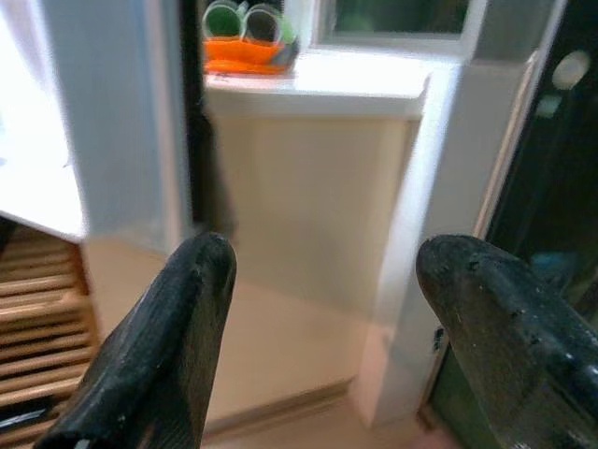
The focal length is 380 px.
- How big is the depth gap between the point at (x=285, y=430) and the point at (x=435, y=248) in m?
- Estimated 0.815 m.
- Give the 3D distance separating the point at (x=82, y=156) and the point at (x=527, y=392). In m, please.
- Roughly 0.299 m in a straight line.
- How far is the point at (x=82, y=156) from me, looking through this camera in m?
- 0.275 m or so.
